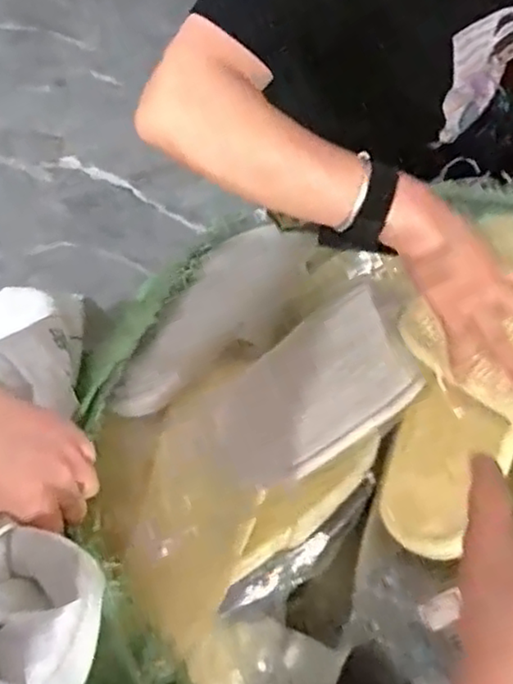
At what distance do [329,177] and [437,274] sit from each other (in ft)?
0.388

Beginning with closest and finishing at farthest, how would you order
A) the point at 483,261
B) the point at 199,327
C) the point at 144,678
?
1. the point at 144,678
2. the point at 483,261
3. the point at 199,327

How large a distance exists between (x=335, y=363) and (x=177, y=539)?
0.201m

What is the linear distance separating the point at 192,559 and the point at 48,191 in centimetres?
126.4

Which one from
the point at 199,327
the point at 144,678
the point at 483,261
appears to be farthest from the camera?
the point at 199,327

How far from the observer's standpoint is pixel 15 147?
59.88 inches

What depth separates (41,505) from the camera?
0.431 m

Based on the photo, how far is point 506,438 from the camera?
0.587m

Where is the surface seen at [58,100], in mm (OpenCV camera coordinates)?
(-522, -639, 1560)

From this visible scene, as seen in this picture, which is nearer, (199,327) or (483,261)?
(483,261)

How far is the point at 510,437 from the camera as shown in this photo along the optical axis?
58.8 centimetres

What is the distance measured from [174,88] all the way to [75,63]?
4.148ft

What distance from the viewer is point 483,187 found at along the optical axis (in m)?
0.720

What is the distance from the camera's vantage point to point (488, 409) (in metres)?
0.599

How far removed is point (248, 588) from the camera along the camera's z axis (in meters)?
0.584

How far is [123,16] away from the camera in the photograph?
176.6cm

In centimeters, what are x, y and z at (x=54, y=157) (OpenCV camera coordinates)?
(-52.0, -47.6, 154.3)

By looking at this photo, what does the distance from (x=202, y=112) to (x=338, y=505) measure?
13.83 inches

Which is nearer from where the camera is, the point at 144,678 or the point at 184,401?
the point at 144,678

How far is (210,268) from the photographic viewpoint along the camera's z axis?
66.2 centimetres

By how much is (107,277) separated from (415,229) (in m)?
1.139

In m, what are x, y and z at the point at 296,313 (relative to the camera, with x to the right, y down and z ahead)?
(0.035, -0.035, 0.652)
